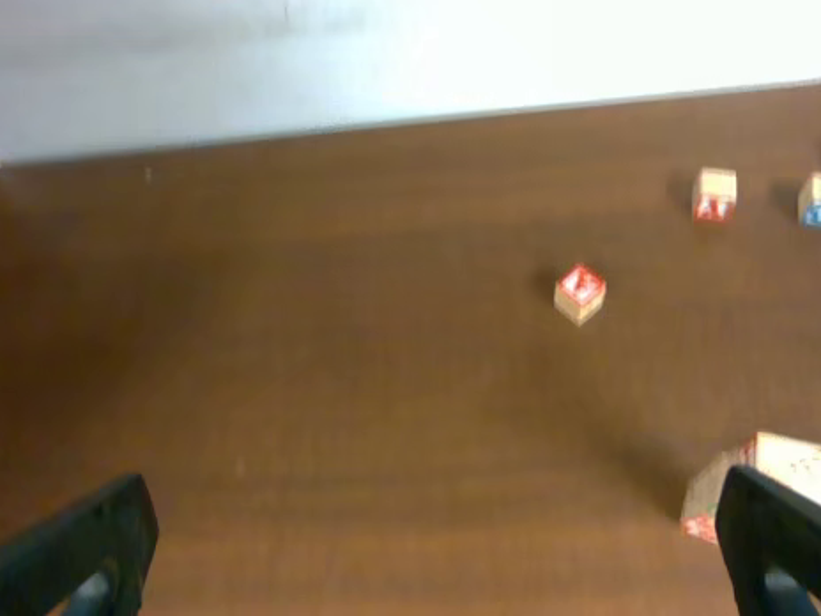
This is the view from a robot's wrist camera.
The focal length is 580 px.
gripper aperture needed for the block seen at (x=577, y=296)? 4.1 centimetres
